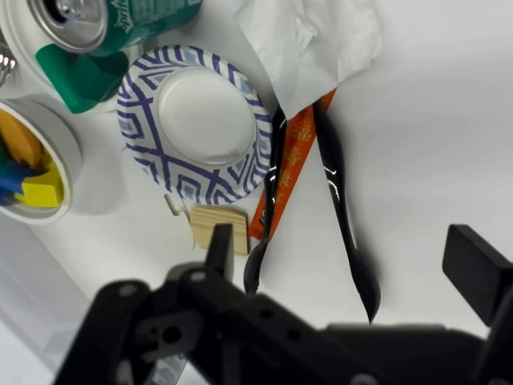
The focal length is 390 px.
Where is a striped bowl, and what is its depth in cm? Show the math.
Position in the image: (205, 118)
Opposite edges: (148, 52), (240, 198)
Size in the image = sqrt((240 - 148)^2 + (198 - 52)^2) = 173 px
Real size ≈ 15.1 cm
Depth = focal length * real size / size in the image = 390 * 15.1 / 173 = 34.0 cm
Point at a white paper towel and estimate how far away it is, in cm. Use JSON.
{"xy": [312, 48], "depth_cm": 31.6}
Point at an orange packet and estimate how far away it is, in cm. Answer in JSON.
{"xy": [293, 155], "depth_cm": 36.7}
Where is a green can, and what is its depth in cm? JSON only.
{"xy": [148, 21], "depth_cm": 25.2}
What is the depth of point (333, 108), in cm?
33.9
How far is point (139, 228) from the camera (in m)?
0.49
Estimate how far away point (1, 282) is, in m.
0.51
